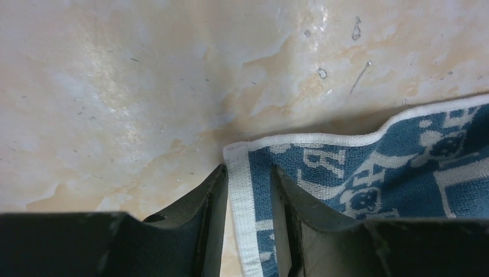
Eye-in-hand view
The remaining forward travel before the fingers are even with the cloth @ (408,170) is 1 centimetre.
To bring the tool in line with the cloth @ (408,170), nudge it right.
